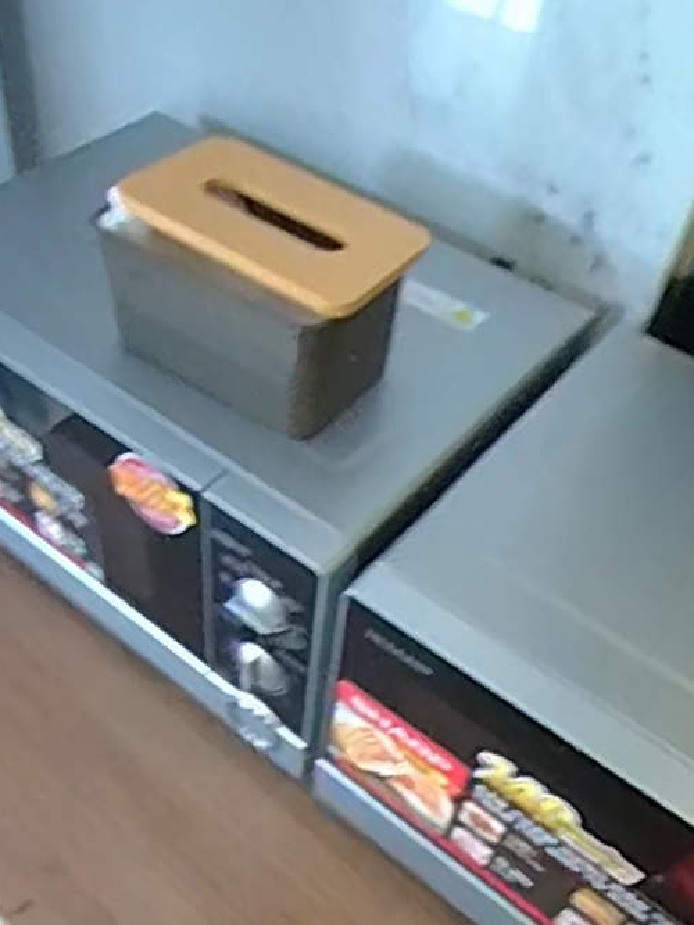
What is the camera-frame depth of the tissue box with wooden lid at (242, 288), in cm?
60.8
